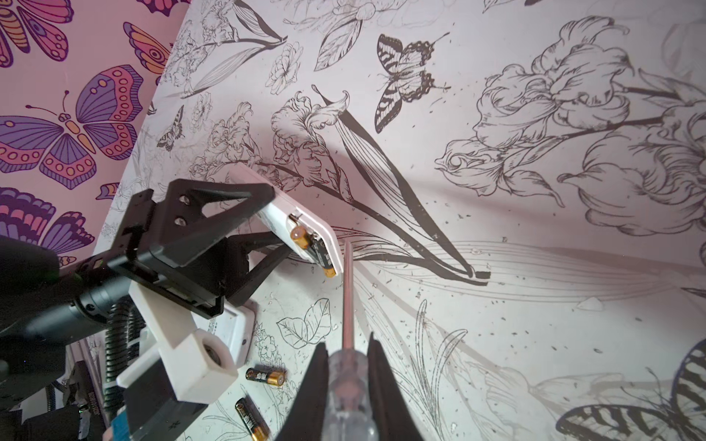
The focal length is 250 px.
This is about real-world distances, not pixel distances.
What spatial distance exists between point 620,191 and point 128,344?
31.3 cm

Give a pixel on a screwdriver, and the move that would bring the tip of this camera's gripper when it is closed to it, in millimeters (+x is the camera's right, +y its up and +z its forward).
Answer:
(347, 298), offset (1, 16, 17)

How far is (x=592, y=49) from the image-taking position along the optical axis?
161mm

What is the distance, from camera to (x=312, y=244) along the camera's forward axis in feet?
0.562

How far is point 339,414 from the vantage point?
0.062 m

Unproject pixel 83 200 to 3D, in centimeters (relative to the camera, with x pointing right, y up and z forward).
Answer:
(-56.4, 2.8, 53.3)

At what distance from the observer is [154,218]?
17.0 centimetres

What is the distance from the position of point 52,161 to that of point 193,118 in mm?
328

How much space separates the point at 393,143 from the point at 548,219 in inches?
4.87

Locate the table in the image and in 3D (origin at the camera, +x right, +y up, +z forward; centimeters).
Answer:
(496, 248), at (10.1, -2.1, 16.8)

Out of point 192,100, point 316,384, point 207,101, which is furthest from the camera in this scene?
point 192,100

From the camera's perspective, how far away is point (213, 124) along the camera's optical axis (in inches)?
14.63

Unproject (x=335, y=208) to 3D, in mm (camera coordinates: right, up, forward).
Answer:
(-11, 6, 238)

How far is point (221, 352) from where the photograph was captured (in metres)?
0.158

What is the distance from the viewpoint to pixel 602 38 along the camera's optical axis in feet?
0.524

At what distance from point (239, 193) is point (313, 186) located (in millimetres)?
84

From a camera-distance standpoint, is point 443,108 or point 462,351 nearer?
point 462,351

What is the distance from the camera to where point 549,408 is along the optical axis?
14.2 cm

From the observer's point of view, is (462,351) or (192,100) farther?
(192,100)
